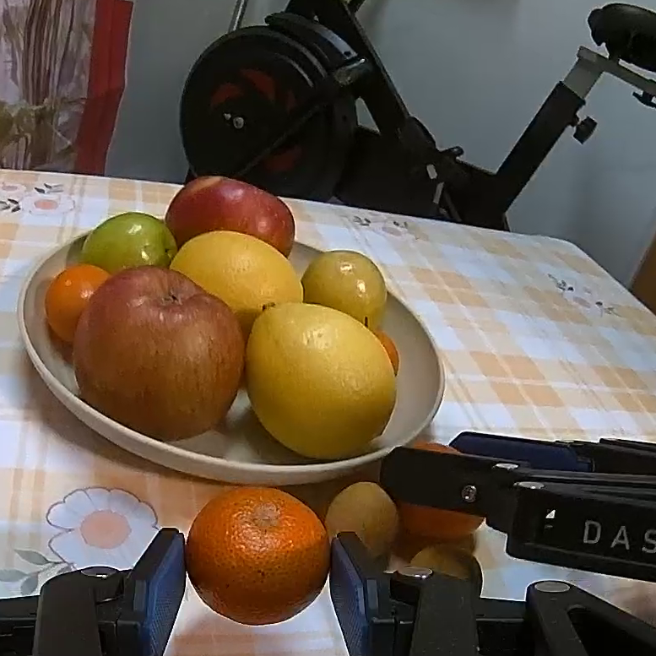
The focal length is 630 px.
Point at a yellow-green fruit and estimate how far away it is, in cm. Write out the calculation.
Pixel: (320, 377)
Edges: (246, 381), (395, 381)
Size in the image = 395 − 246 = 149 px
Actual size ≈ 5.8 cm
Depth = focal length × actual size / size in the image = 630 × 5.8 / 149 = 24.5 cm
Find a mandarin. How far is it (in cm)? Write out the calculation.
Pixel: (255, 541)
Edges: (257, 488), (257, 624)
Size in the image = 624 − 488 = 136 px
Actual size ≈ 3.3 cm
Depth = focal length × actual size / size in the image = 630 × 3.3 / 136 = 15.3 cm
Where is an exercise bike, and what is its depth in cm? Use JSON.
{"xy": [268, 100], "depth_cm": 129.5}
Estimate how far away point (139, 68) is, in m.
1.40
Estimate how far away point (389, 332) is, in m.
0.33
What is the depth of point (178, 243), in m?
0.32
